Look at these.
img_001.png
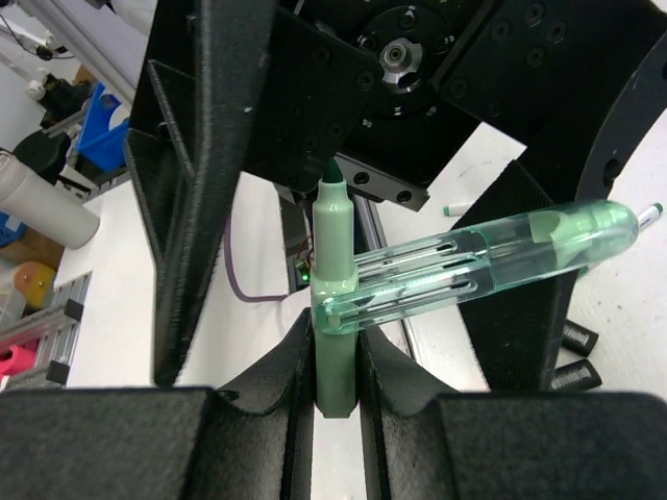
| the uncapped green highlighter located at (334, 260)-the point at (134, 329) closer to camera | uncapped green highlighter located at (334, 260) |
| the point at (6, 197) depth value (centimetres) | 65.4 |
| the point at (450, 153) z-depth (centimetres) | 15.6 |
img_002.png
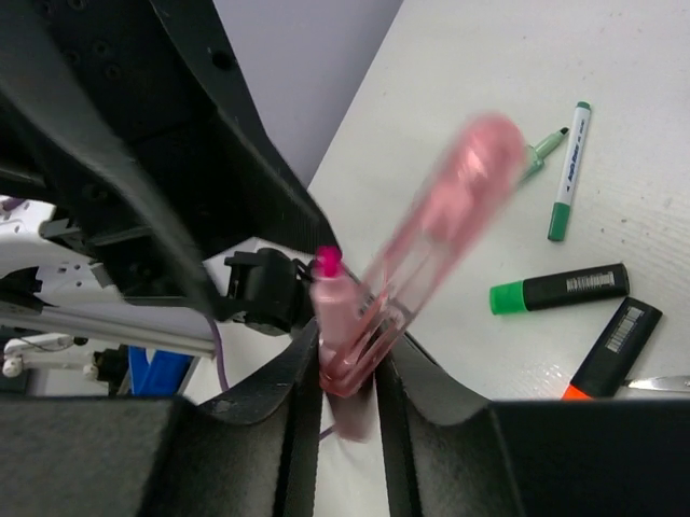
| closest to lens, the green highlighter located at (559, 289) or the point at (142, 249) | point at (142, 249) |
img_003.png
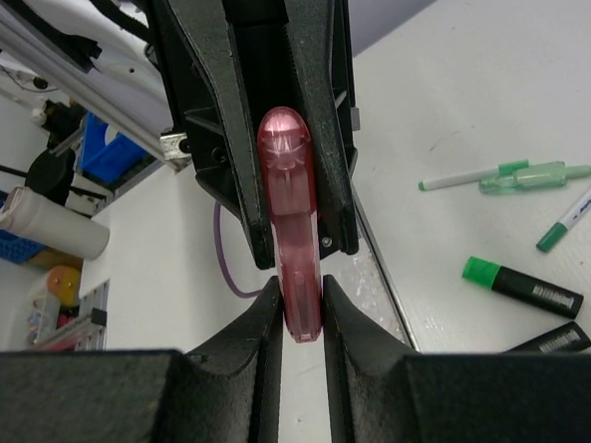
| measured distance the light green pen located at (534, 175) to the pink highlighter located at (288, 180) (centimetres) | 41.1 |
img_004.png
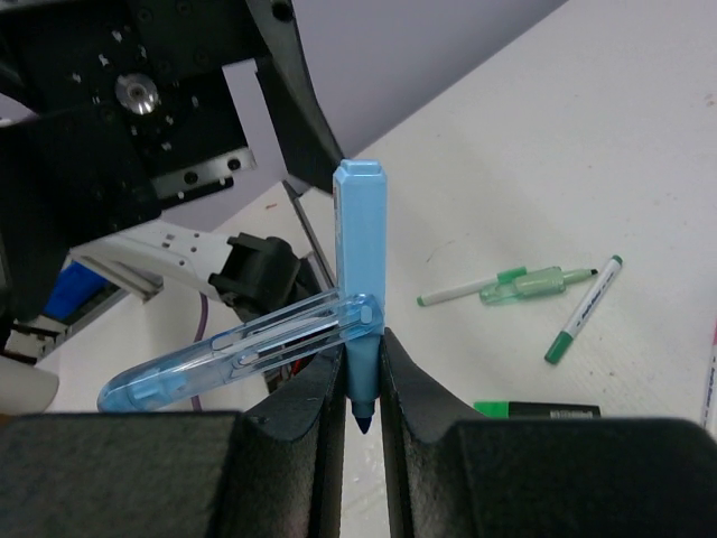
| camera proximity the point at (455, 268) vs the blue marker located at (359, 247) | blue marker located at (359, 247) |
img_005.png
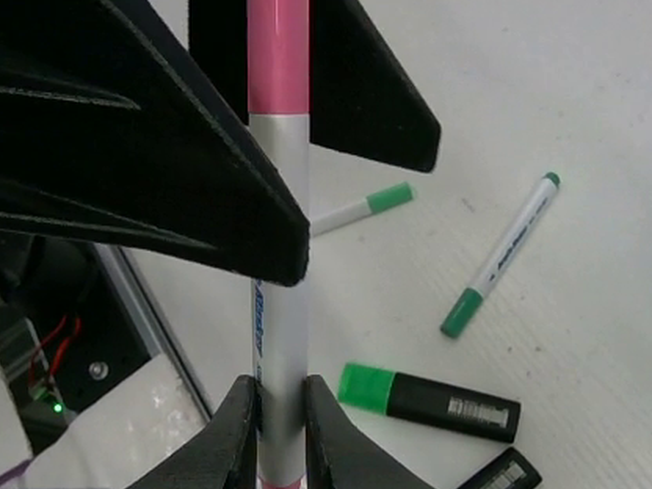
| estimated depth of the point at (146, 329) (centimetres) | 43.3 |
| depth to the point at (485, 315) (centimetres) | 38.0 |
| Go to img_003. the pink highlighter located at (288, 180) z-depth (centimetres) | 8.9 |
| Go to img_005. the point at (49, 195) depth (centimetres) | 10.9 |
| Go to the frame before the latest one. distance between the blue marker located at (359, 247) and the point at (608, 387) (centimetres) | 34.6 |
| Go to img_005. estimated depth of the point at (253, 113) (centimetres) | 12.6 |
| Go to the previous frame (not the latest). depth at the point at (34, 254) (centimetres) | 13.9 |
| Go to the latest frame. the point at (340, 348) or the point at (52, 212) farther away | point at (340, 348) |
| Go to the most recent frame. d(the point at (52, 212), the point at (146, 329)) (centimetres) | 34.2 |
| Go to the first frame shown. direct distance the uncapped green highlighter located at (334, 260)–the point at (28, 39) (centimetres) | 142.1 |
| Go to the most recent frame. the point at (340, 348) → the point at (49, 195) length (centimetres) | 30.2 |
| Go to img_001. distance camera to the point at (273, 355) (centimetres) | 9.7 |
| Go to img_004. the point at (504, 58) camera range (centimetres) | 66.0 |
